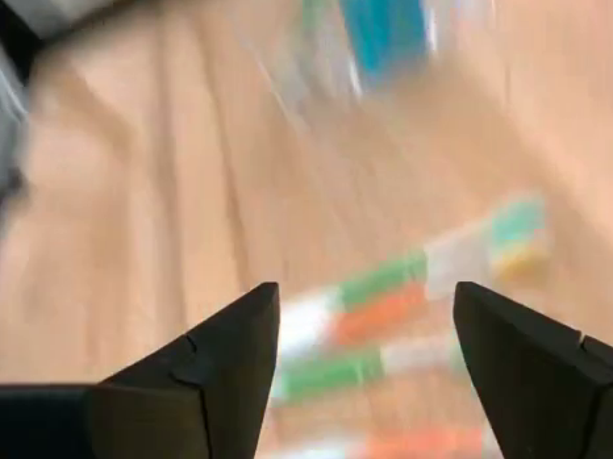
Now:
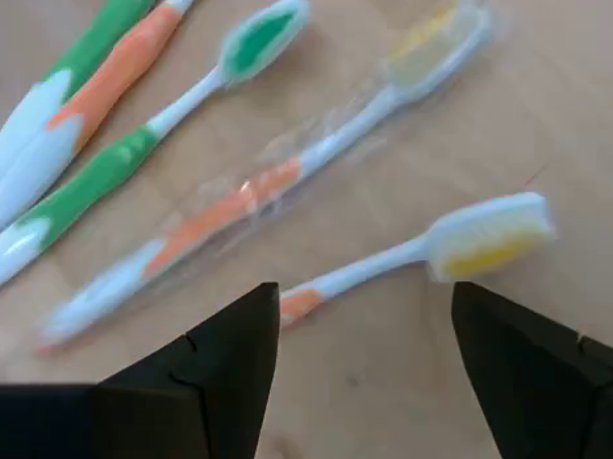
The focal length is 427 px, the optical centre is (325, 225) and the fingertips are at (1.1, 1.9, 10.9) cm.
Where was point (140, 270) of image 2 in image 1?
[341, 456]
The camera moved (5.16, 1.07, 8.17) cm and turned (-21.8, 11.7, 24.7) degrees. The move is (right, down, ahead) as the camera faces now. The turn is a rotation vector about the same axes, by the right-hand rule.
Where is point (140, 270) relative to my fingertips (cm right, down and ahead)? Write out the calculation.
Same point in image 1: (341, 456)
Lens distortion: small
Without the rotation = (341, 456) rotated by (21.8, -11.7, -24.7) degrees = (310, 271)
Shift in x = 310 - 140 = 170 px
Pixels from centre = 310 - 325 = -15 px
Depth = (focal length * move right - pixels from centre * move ahead) / shift = (427 * 5.16 - (-15) * 8.17) / 170 = (2203.32 - (-122.55)) / 170 = 2325.87 / 170 = 13.7 cm
Right of the camera = (x - centre x) * depth / focal length = (140 - 325) * 13.7 / 427 = -5.9 cm
Down from the camera = (y - centre y) * depth / focal length = (270 - 225) * 13.7 / 427 = 1.4 cm
From the fingertips = (right, down, depth) - fingertips = (-5.9, 1.4, 13.7) - (1.1, 1.9, 10.9) = (-7.0, -0.5, 2.8) cm
Is that point where the fingertips would close? no
